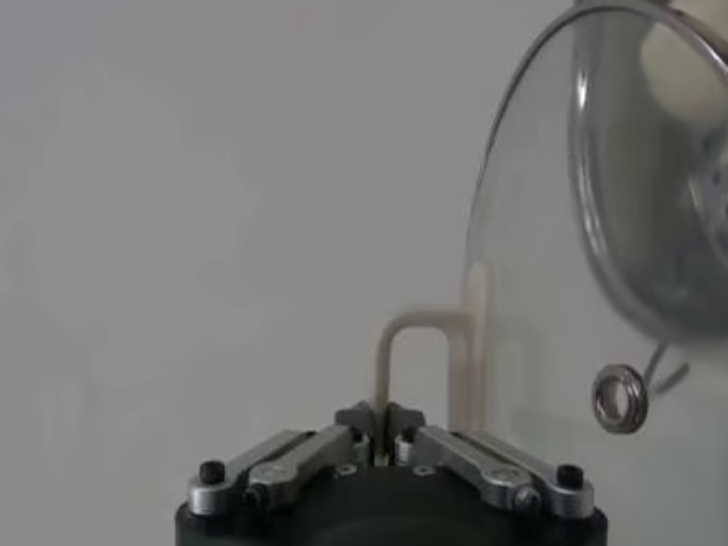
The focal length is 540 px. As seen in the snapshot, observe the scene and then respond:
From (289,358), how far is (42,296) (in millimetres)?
267

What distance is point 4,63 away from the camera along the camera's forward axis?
54.6cm

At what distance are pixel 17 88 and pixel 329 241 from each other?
0.362 metres

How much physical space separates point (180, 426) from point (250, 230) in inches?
8.03

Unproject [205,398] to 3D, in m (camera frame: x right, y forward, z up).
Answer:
(-0.155, 0.521, -0.122)

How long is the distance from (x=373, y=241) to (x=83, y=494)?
38.9 centimetres

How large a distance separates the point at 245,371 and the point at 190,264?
0.117 m

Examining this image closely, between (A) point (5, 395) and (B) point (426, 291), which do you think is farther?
(A) point (5, 395)

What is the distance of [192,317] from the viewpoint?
524 mm

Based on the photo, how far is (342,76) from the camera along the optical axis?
0.510 metres

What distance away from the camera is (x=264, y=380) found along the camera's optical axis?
51.6 cm

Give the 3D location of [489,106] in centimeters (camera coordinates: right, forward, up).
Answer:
(11.4, 50.5, 15.2)

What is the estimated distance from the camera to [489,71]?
0.505 metres

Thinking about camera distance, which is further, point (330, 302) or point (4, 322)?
point (4, 322)

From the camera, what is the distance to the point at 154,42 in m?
0.529

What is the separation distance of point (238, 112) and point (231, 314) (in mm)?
193

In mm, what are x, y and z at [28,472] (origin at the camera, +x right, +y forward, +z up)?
(-348, 542, -207)

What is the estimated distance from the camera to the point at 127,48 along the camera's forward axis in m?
0.532

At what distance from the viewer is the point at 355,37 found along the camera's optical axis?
510 millimetres

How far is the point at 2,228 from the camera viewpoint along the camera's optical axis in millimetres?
549
